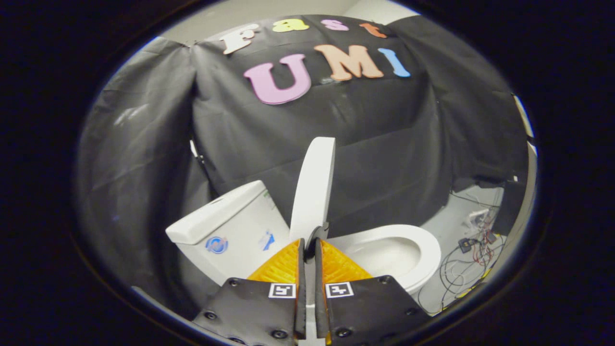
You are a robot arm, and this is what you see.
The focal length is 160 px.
What's the 3D distance the point at <212, 171> to the black cloth wall @ <384, 144> (mm)? Leave out the unit.
Answer: 857
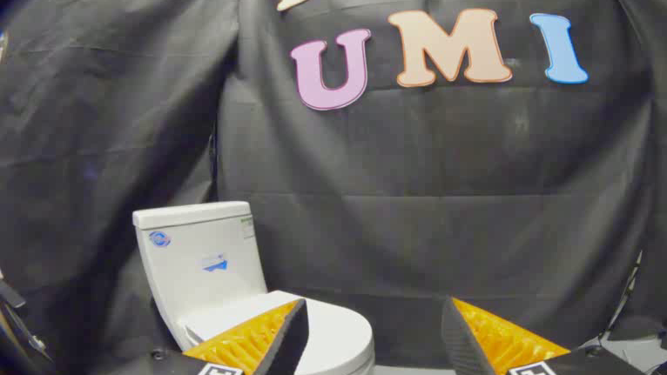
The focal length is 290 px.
What's the 3D distance the toilet @ <254, 304> to the point at <424, 229> (mm)? Leave out the unit.
Answer: 543
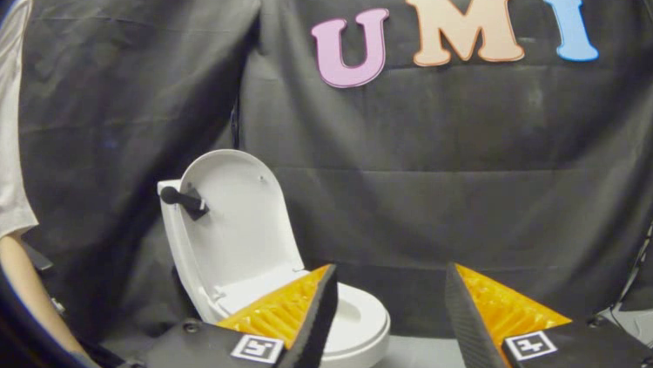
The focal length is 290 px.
What's the 3D distance the black cloth wall @ <485, 182> to the small white plastic toilet @ <355, 334> (mm)? Leave out the unit.
Answer: 604
